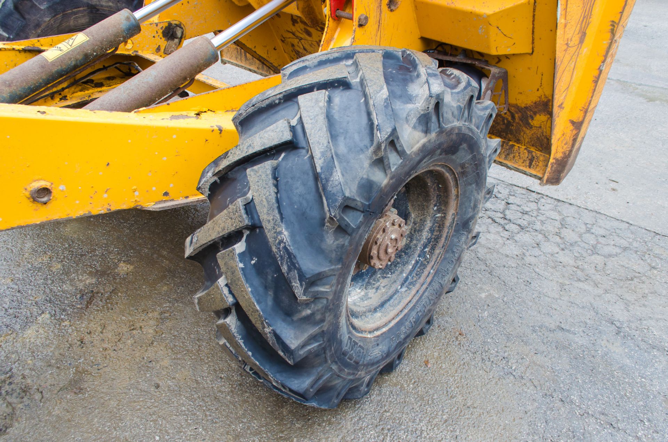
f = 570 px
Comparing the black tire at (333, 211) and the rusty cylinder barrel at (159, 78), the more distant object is the rusty cylinder barrel.
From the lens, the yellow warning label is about 1.88 meters away.
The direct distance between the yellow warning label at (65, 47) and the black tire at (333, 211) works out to 1.12 meters.
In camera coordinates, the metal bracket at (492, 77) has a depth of 2.20 meters.
